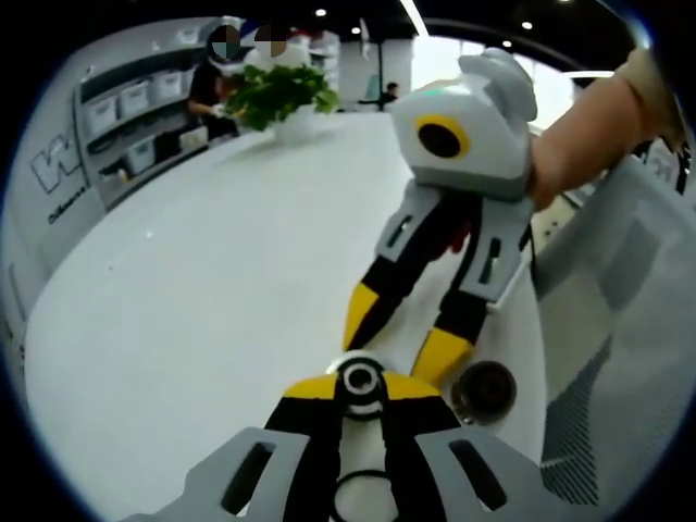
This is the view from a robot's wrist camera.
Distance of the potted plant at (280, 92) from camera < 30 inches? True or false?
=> true
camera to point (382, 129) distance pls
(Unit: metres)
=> roughly 0.778 metres
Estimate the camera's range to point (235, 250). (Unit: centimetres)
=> roughly 24.0 centimetres
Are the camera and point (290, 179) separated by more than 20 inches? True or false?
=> false
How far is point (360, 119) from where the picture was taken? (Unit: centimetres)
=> roughly 107.9 centimetres
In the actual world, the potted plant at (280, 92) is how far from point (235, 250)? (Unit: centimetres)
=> roughly 54.0 centimetres
